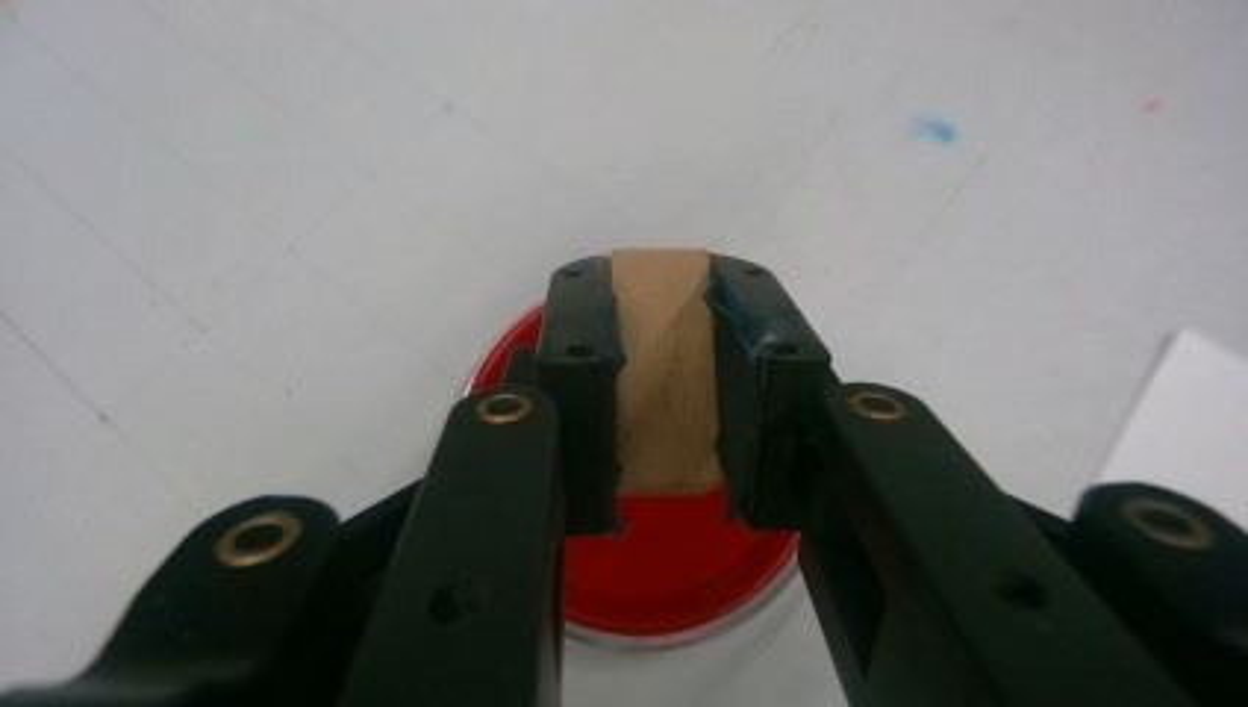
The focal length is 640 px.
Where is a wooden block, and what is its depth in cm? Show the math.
Pixel: (669, 354)
Edge pixels: (659, 252), (672, 496)
Apparent span = sqrt((672 - 659)**2 + (496 - 252)**2) = 244 px
Physical span ~ 3.9 cm
Depth = focal length * physical span / apparent span = 640 * 3.9 / 244 = 10.2 cm
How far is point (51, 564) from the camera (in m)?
0.14
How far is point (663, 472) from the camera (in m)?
0.10
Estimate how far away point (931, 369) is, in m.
0.15
